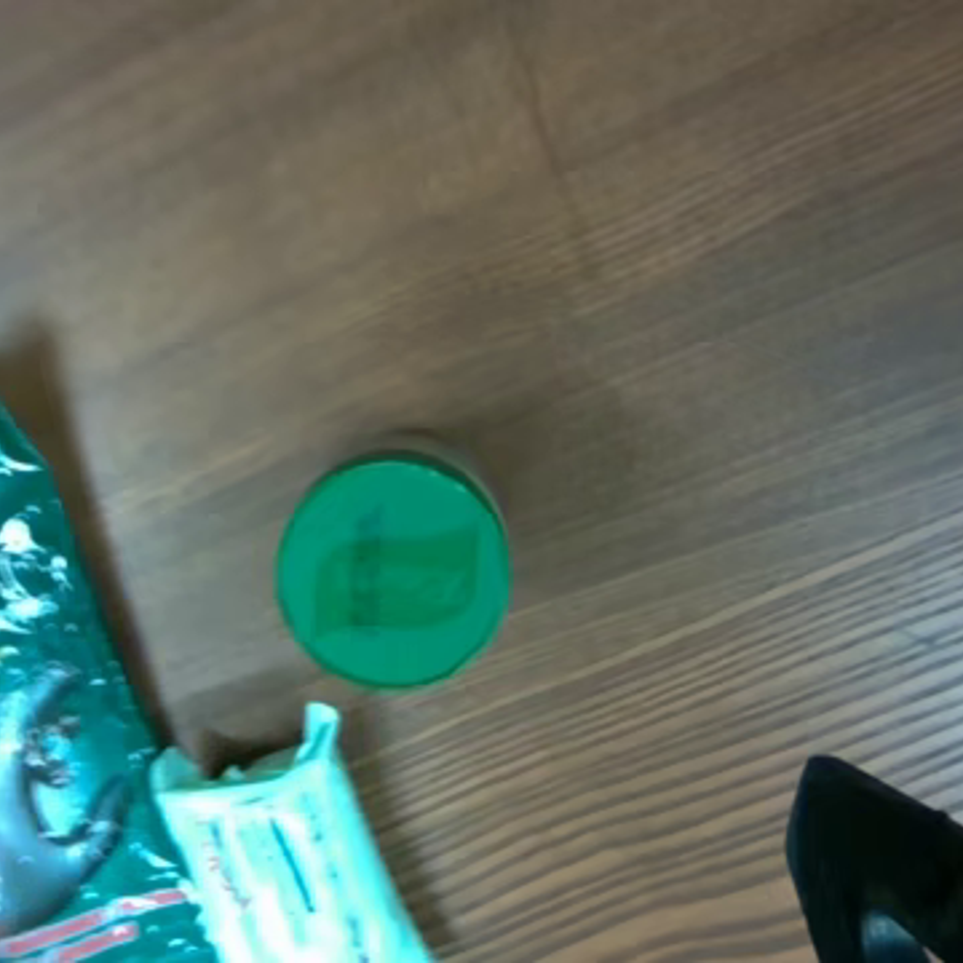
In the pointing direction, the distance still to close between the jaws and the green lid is 14 cm.
